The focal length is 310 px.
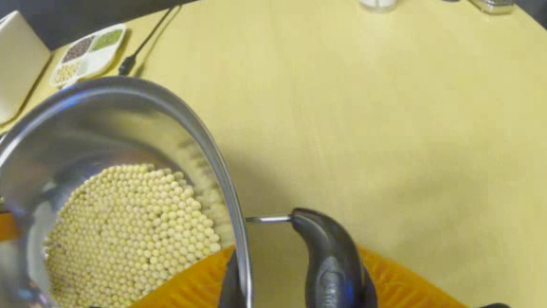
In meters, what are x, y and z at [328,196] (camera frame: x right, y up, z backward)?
(0.050, -0.045, -0.275)

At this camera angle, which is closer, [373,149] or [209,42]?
[373,149]

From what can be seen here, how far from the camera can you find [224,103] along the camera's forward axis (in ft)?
1.19

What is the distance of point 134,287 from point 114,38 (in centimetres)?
50.5

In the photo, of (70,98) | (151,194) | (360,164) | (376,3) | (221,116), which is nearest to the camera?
(70,98)

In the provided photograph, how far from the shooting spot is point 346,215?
260mm

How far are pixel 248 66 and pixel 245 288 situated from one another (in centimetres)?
34.4

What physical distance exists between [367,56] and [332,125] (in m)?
0.13

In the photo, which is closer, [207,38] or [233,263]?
[233,263]

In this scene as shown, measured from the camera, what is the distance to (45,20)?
472mm

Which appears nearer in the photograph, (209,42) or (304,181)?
(304,181)

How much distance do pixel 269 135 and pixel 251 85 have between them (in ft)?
0.29

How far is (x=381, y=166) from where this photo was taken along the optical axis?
11.03 inches

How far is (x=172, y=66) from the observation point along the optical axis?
0.43 m

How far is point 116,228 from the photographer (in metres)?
0.22

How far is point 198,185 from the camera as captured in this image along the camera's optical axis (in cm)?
20.3

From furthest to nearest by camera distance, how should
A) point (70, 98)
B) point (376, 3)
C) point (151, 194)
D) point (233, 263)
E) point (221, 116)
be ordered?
point (376, 3) > point (221, 116) > point (151, 194) > point (70, 98) > point (233, 263)

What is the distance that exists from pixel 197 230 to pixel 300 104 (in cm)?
20.4

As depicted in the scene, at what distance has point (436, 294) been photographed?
3.49 inches

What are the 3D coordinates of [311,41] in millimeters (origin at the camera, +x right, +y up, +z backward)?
(52, 179, -397)

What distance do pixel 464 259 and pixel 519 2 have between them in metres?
0.79

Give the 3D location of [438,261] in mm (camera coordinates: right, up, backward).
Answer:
(138, -109, -220)

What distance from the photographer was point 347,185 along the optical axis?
0.909 feet
